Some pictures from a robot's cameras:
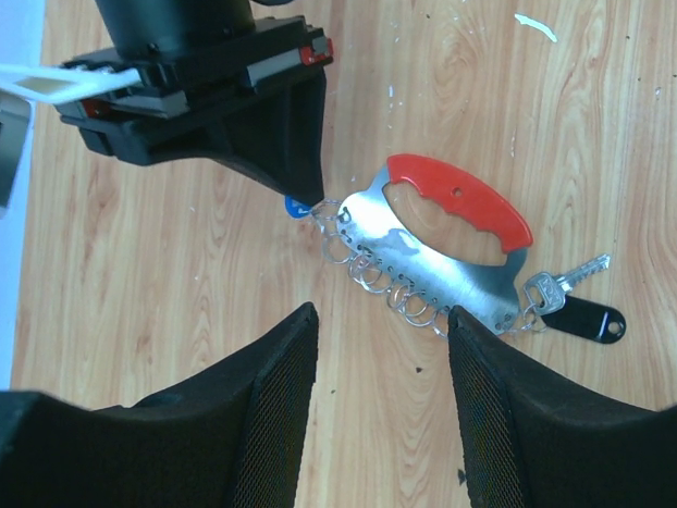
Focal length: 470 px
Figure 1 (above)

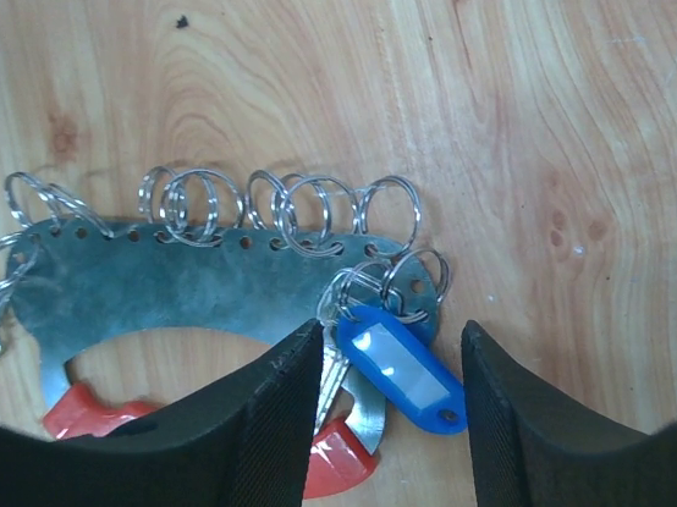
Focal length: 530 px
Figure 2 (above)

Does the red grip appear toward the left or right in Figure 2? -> Left
